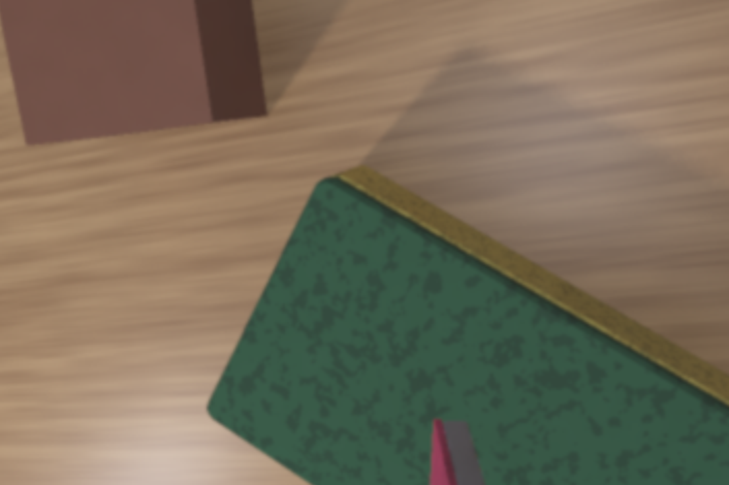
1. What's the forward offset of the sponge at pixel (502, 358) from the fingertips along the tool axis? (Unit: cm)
6.2 cm or so.
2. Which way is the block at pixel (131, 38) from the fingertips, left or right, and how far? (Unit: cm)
Something like 1.9 cm left.
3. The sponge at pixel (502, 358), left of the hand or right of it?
The sponge at pixel (502, 358)? right.
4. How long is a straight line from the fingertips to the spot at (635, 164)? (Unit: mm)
roughly 135 mm
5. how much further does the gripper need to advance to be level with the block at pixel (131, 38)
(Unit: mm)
Something like 102 mm.
